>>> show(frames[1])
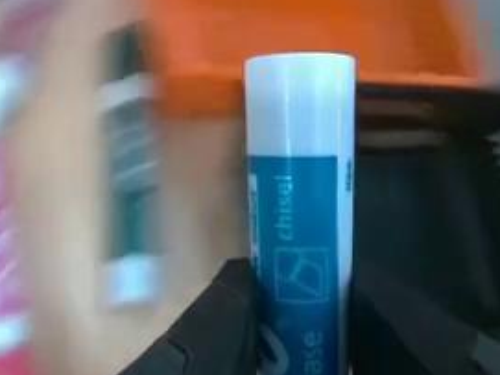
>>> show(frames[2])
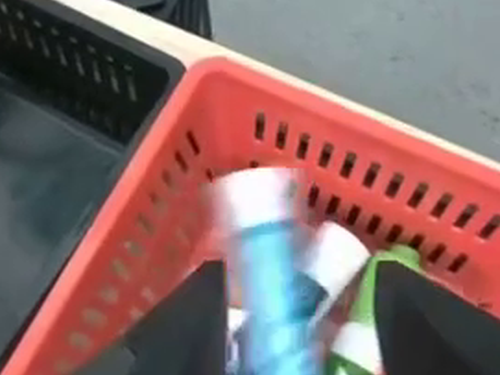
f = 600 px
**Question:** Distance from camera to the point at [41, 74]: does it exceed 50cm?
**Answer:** No

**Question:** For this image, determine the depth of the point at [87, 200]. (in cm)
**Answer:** Roughly 20.9cm.

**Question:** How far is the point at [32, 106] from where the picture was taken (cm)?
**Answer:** Somewhere near 22.1cm.

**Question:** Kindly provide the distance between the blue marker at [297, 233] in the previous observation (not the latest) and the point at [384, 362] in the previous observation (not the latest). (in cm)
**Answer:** It comes to 2.1cm.

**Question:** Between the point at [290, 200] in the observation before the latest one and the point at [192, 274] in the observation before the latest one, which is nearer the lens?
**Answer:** The point at [290, 200] in the observation before the latest one is in front.

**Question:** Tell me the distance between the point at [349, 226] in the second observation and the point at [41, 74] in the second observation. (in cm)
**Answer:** My estimate is 11.9cm.

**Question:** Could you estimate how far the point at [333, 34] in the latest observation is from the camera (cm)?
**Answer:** It's 124.5cm away.

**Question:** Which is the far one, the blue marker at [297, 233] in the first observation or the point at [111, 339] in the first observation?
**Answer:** It would be the point at [111, 339] in the first observation.

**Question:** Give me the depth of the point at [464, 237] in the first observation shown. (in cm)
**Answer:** The camera is 30.5cm from the point at [464, 237] in the first observation shown.

